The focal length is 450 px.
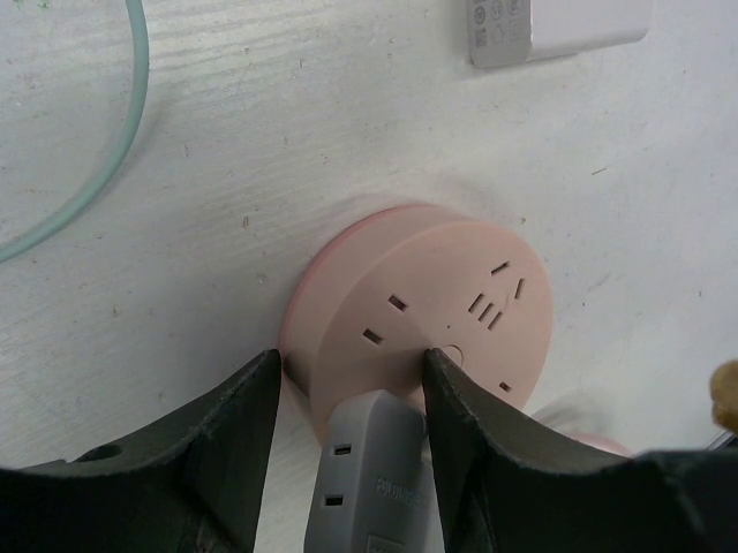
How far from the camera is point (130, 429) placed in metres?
0.139

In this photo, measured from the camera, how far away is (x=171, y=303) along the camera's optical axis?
5.21 inches

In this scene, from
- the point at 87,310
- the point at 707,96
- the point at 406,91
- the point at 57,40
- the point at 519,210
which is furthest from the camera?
the point at 707,96

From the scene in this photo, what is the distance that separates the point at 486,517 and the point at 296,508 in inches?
5.32

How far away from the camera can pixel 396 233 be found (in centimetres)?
13.5

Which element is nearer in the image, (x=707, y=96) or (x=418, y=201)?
(x=418, y=201)

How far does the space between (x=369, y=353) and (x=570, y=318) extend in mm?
134

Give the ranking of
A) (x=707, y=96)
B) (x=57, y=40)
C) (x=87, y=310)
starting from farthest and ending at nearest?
(x=707, y=96) → (x=87, y=310) → (x=57, y=40)

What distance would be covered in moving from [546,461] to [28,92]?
130 mm

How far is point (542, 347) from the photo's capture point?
172mm

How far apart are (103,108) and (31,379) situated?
2.97 inches

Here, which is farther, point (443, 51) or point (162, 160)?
point (443, 51)

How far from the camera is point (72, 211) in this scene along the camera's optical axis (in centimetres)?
11.3

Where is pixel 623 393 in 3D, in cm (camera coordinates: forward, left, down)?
(27.3, -15.1, 6.9)

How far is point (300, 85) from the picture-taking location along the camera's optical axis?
0.130 meters

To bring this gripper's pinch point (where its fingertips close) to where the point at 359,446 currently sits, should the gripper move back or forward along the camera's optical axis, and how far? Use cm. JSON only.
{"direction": "back", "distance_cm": 3.2}

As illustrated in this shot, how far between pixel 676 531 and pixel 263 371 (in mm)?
105

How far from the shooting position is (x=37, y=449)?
0.128 metres

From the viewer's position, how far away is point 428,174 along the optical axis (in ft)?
0.523

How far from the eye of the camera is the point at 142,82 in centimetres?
11.2

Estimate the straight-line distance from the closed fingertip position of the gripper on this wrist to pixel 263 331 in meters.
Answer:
0.030

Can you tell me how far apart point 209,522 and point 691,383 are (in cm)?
34.3

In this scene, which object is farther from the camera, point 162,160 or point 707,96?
point 707,96

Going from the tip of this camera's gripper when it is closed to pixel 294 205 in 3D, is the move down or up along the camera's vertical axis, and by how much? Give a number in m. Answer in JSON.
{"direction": "up", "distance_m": 0.048}

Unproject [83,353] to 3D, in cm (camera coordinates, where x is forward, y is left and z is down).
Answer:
(12.5, 8.3, 2.1)

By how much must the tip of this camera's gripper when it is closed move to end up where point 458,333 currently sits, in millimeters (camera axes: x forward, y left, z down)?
(0, -35, -7)

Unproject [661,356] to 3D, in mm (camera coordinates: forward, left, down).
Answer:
(280, -179, 48)
